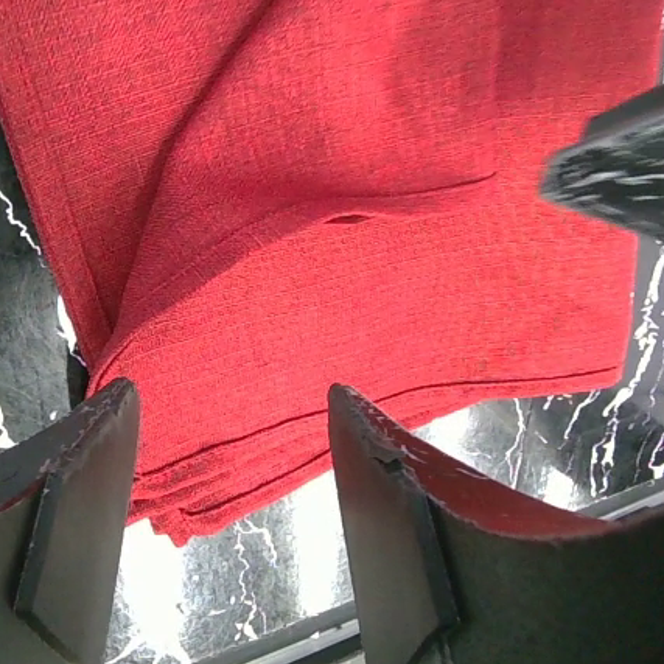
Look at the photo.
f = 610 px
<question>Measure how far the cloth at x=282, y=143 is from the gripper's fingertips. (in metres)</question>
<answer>Close to 0.093m.</answer>
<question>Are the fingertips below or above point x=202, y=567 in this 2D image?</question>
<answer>In the 2D image, the fingertips are above point x=202, y=567.</answer>
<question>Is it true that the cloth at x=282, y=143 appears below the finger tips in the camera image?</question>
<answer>No.</answer>
